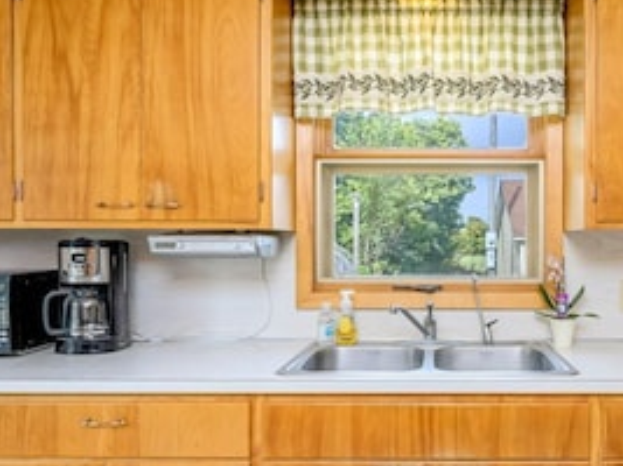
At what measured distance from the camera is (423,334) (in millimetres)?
2753

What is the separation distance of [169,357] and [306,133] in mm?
939

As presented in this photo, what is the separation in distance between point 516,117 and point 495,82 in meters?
0.19

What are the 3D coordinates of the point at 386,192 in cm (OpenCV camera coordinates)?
(28, -15, 294)

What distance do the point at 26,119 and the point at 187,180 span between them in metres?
0.53

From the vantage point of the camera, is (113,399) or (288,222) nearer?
(113,399)

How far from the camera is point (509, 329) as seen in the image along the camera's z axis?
275 centimetres

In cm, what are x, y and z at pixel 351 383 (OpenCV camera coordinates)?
(11, 40, 207)

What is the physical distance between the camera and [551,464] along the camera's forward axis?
2.00 metres

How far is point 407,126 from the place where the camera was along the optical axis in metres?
2.93

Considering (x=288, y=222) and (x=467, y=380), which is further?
(x=288, y=222)

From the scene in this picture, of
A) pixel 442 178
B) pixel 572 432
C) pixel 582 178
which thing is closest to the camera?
pixel 572 432

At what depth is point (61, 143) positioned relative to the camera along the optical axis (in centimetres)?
257

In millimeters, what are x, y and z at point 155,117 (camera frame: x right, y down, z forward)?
(-471, -352, 2541)

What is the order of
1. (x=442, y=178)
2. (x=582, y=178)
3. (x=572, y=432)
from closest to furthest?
(x=572, y=432) < (x=582, y=178) < (x=442, y=178)

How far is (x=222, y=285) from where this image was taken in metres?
2.88

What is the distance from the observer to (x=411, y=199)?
293cm

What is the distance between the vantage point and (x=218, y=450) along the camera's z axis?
6.93 feet

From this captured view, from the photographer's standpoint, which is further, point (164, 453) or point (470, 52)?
point (470, 52)

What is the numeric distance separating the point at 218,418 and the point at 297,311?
2.59 feet

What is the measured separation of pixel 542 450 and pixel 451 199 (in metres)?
1.15

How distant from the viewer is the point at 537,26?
2.73 m

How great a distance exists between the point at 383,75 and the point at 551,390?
1.31 metres
